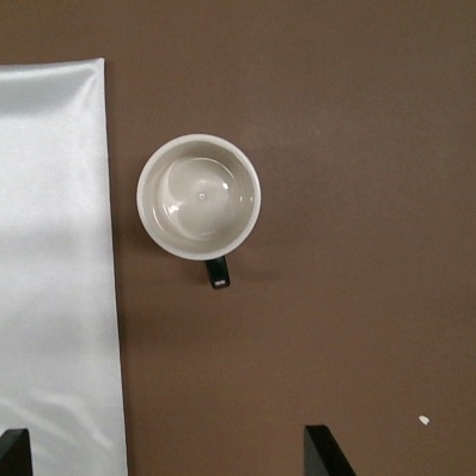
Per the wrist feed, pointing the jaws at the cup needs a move up.
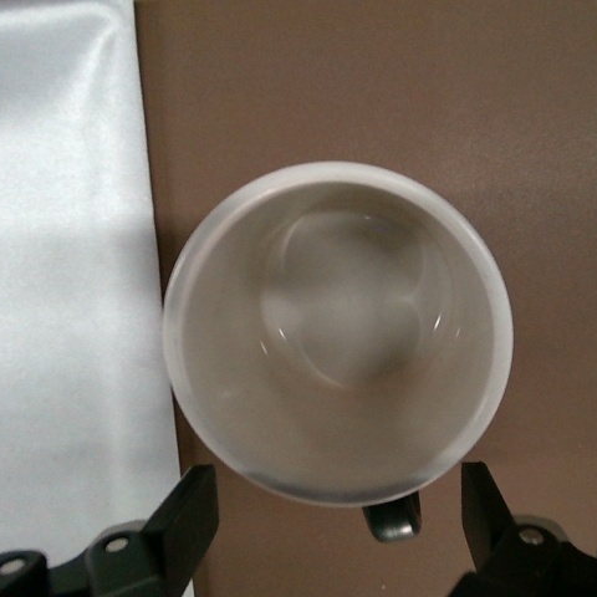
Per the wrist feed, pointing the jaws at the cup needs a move up.
